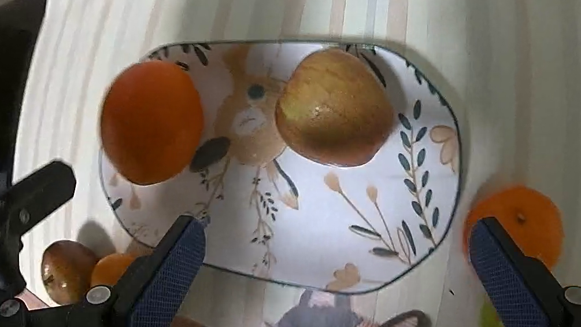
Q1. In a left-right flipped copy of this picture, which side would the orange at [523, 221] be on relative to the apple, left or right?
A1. Left

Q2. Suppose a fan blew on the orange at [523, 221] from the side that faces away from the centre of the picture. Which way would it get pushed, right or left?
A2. Left

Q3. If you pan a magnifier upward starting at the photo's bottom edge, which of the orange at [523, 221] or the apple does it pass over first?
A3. The orange

